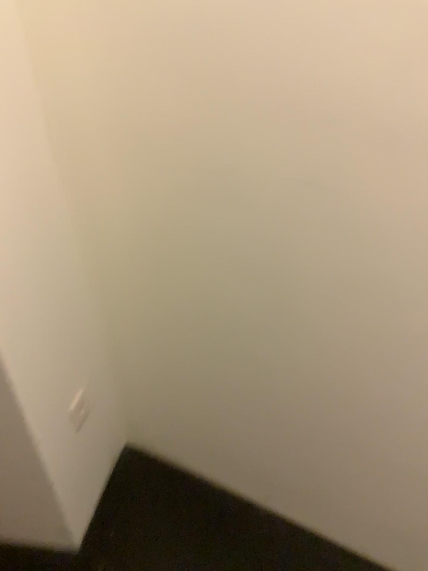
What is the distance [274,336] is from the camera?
1066 mm

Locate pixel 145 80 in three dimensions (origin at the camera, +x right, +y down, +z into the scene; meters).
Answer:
(-0.13, -0.38, 0.92)

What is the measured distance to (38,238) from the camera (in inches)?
43.5

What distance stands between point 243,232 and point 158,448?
0.92m

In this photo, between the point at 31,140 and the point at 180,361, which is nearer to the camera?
the point at 31,140

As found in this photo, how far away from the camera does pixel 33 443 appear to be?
1.14 metres

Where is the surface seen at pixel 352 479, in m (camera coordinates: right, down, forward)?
(0.33, 0.48, 1.15)

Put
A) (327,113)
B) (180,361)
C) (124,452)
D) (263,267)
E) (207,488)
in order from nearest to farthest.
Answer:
(327,113)
(263,267)
(180,361)
(207,488)
(124,452)

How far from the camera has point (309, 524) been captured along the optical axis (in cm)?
133

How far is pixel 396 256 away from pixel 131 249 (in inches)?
24.9

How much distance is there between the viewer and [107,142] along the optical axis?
41.5 inches

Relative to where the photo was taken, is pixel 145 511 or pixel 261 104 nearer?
pixel 261 104

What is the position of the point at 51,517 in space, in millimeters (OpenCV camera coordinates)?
(-434, 639, 1289)

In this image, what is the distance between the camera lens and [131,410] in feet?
5.13

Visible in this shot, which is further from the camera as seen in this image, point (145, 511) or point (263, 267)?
point (145, 511)

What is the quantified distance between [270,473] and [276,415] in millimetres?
235

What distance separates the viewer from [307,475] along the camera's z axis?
1235 millimetres

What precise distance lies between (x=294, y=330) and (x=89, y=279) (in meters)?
0.61

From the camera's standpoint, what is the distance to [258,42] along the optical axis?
2.53ft

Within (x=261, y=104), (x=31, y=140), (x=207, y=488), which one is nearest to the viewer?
(x=261, y=104)

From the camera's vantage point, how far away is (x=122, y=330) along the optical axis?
139cm

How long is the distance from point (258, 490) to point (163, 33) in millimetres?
1194

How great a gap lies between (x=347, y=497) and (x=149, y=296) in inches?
27.8
